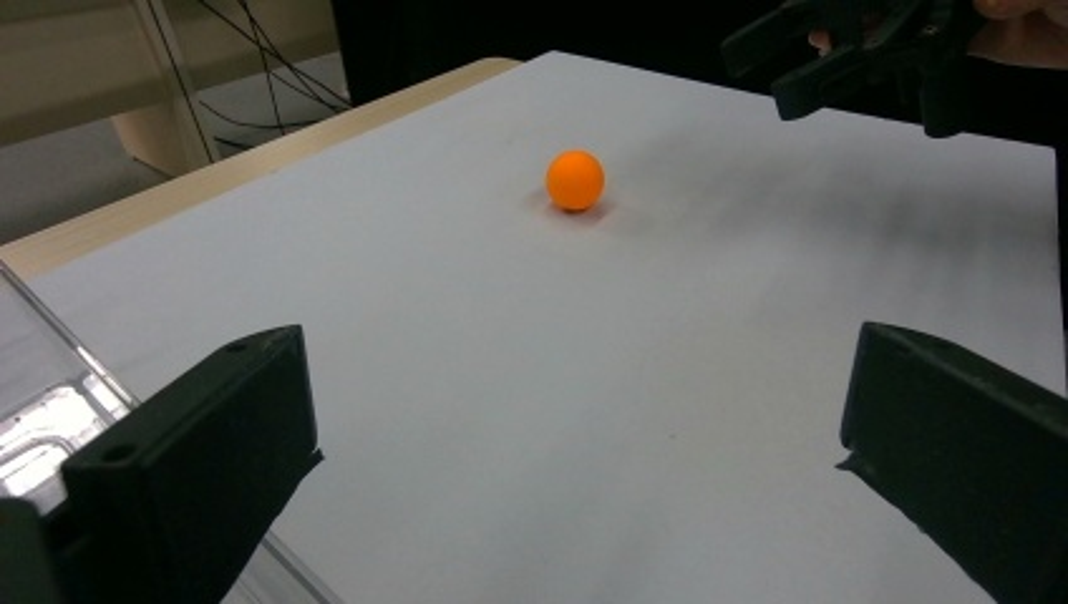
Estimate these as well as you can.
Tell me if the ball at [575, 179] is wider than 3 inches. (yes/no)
No
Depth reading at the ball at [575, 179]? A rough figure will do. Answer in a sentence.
The distance from the camera to the ball at [575, 179] comes out to 14 inches.
